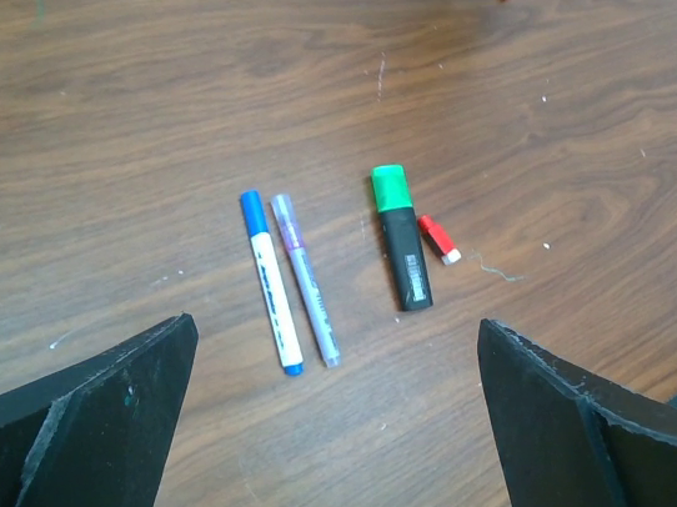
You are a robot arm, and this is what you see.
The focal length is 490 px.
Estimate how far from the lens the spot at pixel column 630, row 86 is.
47.3cm.
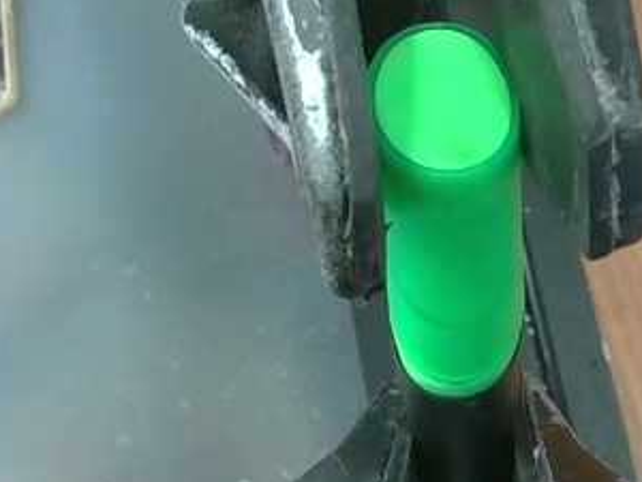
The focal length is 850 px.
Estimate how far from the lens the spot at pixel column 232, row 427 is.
55.7cm.
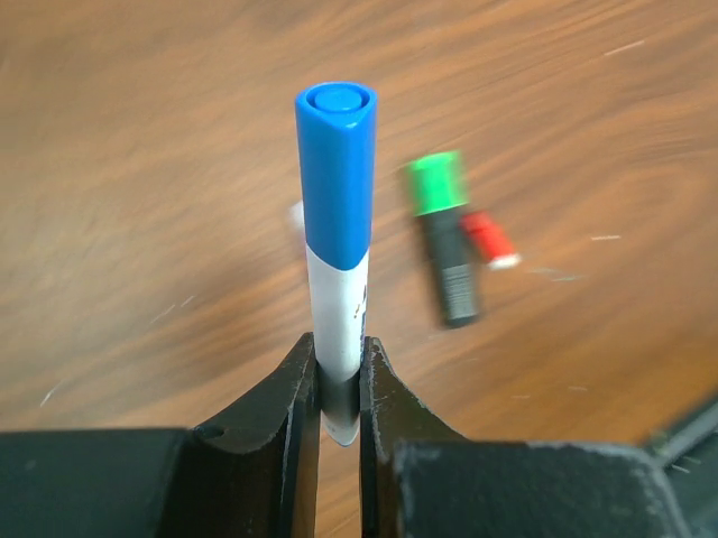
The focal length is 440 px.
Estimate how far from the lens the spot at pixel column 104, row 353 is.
22.0cm.
